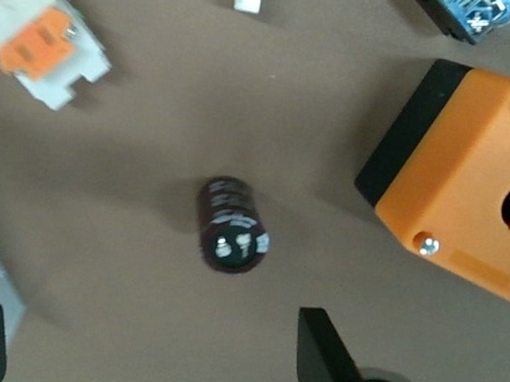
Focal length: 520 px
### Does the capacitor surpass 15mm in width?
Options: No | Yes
Yes

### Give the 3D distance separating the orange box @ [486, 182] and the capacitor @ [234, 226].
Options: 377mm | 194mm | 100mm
100mm

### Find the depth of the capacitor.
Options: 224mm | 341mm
224mm

